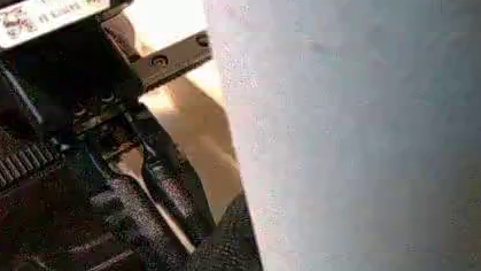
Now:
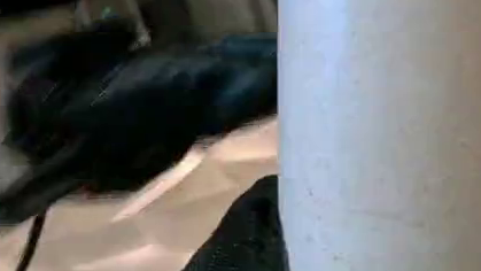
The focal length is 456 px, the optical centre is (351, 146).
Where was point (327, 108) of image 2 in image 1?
moved
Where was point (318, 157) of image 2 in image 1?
moved
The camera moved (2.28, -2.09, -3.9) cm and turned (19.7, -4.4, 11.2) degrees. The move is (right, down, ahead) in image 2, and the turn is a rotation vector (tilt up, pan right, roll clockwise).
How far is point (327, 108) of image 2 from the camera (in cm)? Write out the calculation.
In image 1: it moved, so can't triangulate
Depth by eye ≈ 7.0 cm
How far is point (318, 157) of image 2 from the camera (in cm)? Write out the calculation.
In image 1: it moved, so can't triangulate
Depth by eye ≈ 7.1 cm
